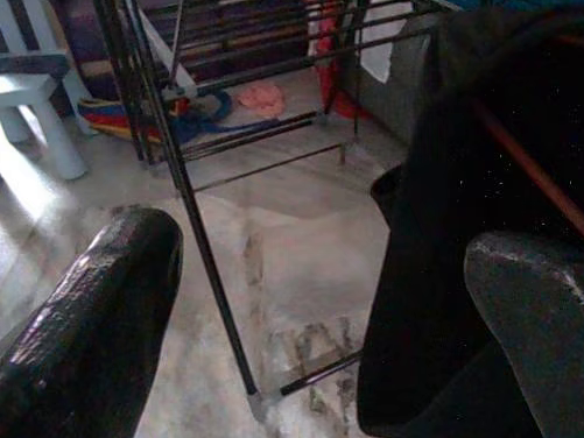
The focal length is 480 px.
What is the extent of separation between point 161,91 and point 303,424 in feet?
1.78

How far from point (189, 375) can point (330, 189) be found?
1.786ft

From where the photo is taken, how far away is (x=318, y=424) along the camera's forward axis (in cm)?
74.9

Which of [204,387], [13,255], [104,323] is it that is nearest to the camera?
[104,323]

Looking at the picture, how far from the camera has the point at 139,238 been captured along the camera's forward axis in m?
0.08

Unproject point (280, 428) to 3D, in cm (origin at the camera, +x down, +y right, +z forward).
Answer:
(33.0, -1.8, 75.0)

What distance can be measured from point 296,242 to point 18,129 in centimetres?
87.5

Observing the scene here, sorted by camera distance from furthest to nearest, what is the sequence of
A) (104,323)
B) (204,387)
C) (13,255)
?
(13,255), (204,387), (104,323)

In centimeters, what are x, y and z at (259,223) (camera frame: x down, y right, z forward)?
(0.8, -7.4, 107.6)

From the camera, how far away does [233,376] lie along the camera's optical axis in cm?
81.5

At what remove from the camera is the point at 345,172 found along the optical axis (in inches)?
46.78

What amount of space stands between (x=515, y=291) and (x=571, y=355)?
17mm

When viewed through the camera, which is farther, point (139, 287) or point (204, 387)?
point (204, 387)

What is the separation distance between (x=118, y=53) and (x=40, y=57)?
0.47m

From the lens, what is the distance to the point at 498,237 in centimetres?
9.5

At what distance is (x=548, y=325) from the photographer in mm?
75

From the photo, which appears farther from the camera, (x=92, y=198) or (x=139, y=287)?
(x=92, y=198)

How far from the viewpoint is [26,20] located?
3.846 feet

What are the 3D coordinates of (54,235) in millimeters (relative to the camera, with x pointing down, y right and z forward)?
(38, -538, 1080)

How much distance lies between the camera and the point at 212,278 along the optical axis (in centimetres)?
67.5

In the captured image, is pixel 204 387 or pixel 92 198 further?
pixel 92 198

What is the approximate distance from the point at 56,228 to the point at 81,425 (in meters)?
1.15

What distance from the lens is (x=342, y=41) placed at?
1.10m
